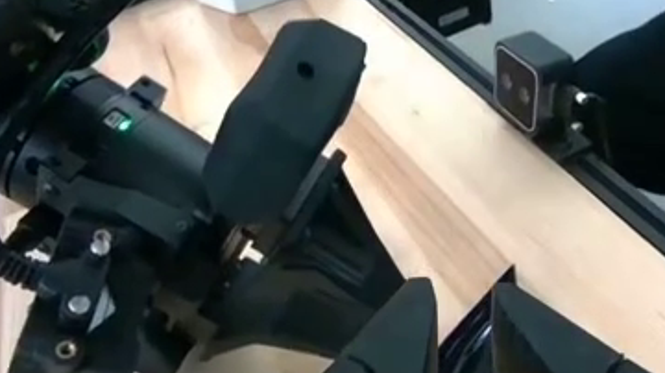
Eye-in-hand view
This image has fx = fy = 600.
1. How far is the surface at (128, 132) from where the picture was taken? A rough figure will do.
22 centimetres
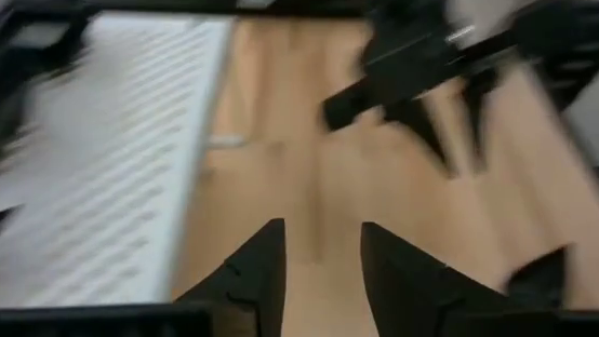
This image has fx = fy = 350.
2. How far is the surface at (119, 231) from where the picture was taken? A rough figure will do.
18 centimetres
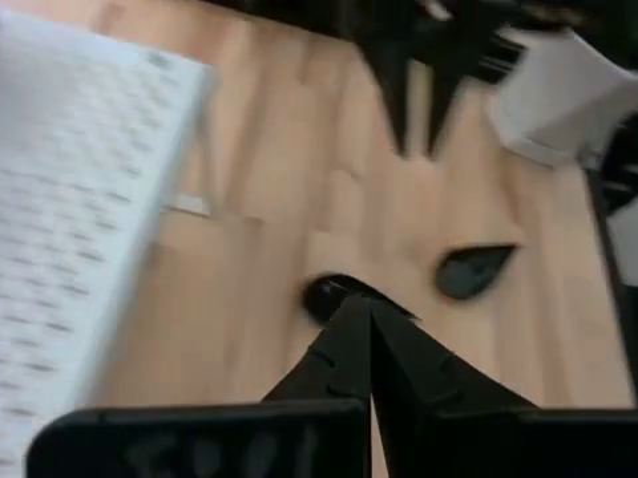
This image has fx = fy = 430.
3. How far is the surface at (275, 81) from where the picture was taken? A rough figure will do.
48 centimetres
